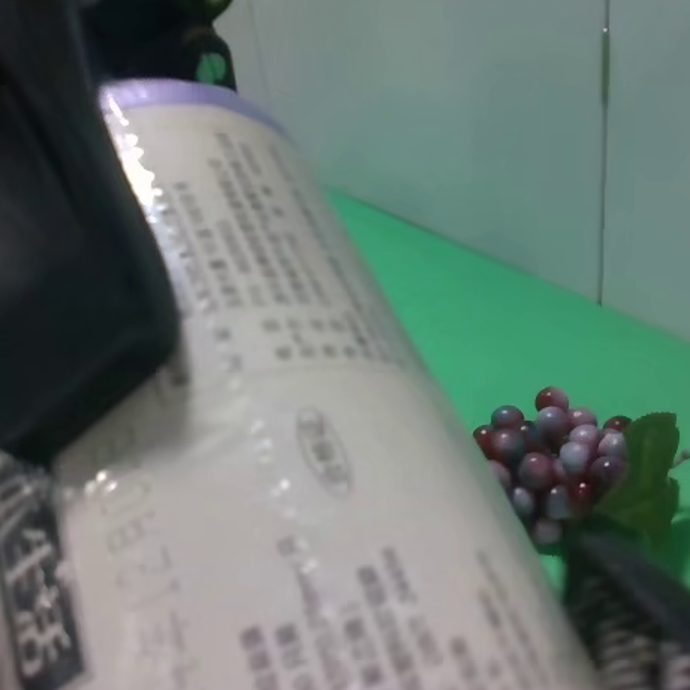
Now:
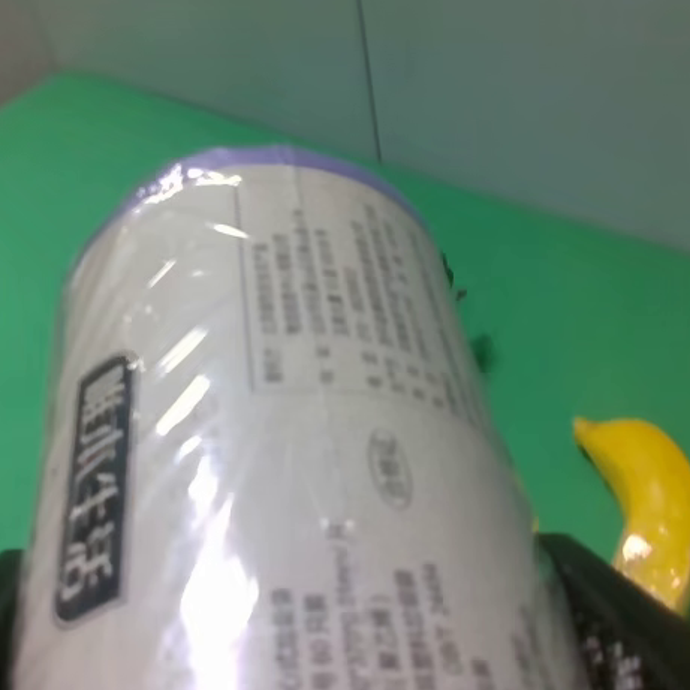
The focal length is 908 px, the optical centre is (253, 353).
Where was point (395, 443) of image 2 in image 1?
moved
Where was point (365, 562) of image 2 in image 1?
moved
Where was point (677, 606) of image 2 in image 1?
on the gripper
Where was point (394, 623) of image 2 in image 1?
moved
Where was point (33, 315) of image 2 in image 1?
hidden
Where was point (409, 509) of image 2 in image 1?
moved
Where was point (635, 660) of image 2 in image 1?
on the gripper
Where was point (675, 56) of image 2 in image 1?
out of view
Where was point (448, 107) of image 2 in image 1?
[687, 262]
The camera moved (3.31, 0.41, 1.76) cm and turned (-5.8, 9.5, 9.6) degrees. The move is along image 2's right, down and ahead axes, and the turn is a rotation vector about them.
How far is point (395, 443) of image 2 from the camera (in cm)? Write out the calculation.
Match in image 1: it moved, so can't triangulate
Depth by eye ≈ 10.8 cm
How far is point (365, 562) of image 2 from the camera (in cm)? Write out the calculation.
Match in image 1: it moved, so can't triangulate
Depth by eye ≈ 9.8 cm
